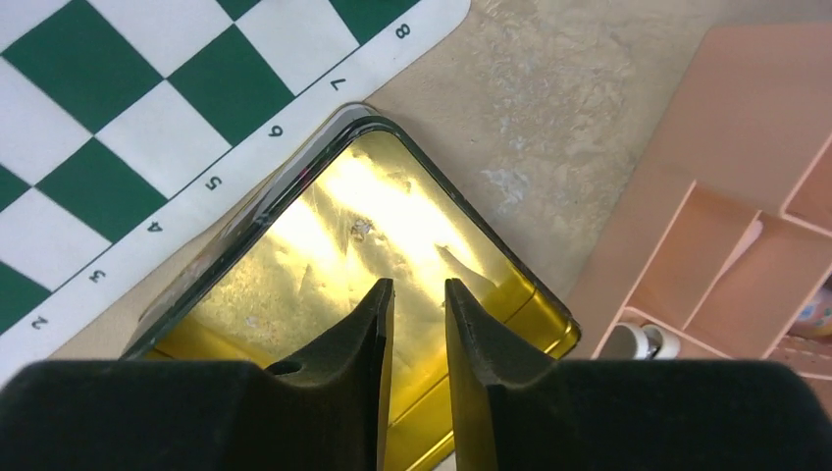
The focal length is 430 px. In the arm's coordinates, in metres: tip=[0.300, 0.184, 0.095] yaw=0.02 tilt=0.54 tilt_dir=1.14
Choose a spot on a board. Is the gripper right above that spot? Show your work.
Board: at (169, 93)
Going straight down, the gripper lands at: (379, 208)
Gap right in the picture ≈ -0.087 m
Gap up in the picture ≈ 0.059 m
Picture right, in the arm's axes = (cos(yaw), sin(yaw)) = (cos(0.02), sin(0.02)) = (1.000, 0.020)
Picture up, in the arm's axes = (-sin(yaw), cos(yaw)) = (-0.020, 1.000)
Move = gap right × picture right + gap up × picture up = -0.087 × (1.000, 0.020) + 0.059 × (-0.020, 1.000) = (-0.088, 0.057) m
New position = tip + move = (0.300, 0.184) + (-0.088, 0.057) = (0.212, 0.241) m
Length of the move = √((-0.088)² + 0.057²) = 0.105 m
Lined up (within 0.02 m)? 0.105 ≥ 0.02, so no
